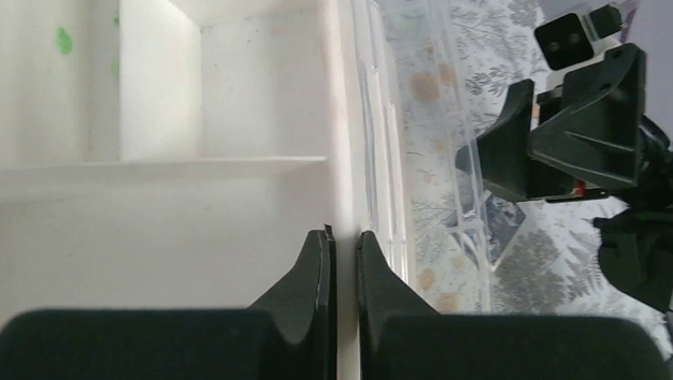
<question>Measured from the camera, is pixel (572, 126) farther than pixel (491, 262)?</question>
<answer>No</answer>
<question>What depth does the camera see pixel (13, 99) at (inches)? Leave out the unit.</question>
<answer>7.1</answer>
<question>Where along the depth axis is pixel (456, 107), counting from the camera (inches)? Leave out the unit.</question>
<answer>20.8</answer>
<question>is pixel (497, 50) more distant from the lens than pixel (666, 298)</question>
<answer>Yes</answer>
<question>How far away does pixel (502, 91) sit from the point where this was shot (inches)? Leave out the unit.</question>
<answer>22.2</answer>
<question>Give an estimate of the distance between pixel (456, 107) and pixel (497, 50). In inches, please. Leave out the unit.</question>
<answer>4.3</answer>
